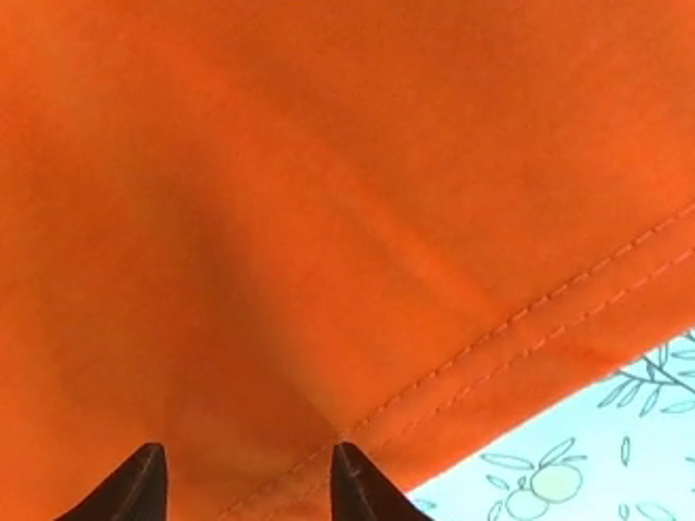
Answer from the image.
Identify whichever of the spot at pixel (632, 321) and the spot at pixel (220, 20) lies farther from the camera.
The spot at pixel (632, 321)

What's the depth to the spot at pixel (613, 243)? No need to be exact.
0.14 m

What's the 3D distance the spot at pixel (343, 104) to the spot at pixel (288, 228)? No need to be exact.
0.02 m

